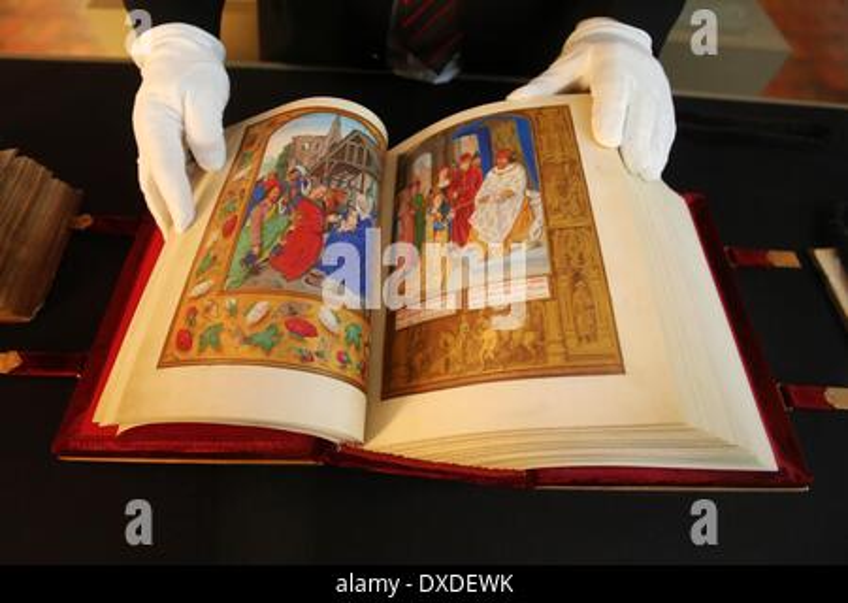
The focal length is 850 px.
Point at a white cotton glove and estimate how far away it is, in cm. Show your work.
Pixel: (178, 115)
Endpoints: (166, 234), (183, 23)
Size in pixels = sqrt((183 - 166)^2 + (234 - 23)^2) = 212 px
Real size: about 17.3 cm
Depth = focal length * real size / size in pixels = 850 * 17.3 / 212 = 69.4 cm
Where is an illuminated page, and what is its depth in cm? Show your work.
Pixel: (560, 326)
Endpoints: (515, 428), (560, 97)
Size in pixels = sqrt((560 - 515)^2 + (428 - 97)^2) = 334 px
Real size: about 22.8 cm
Depth = focal length * real size / size in pixels = 850 * 22.8 / 334 = 58.0 cm
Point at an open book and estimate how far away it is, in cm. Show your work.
Pixel: (441, 300)
Endpoints: (153, 277), (730, 328)
Size in pixels = sqrt((730 - 153)^2 + (328 - 277)^2) = 579 px
Real size: about 40.4 cm
Depth = focal length * real size / size in pixels = 850 * 40.4 / 579 = 59.3 cm
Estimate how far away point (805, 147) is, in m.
0.817
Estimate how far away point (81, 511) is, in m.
0.581
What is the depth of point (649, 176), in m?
0.661
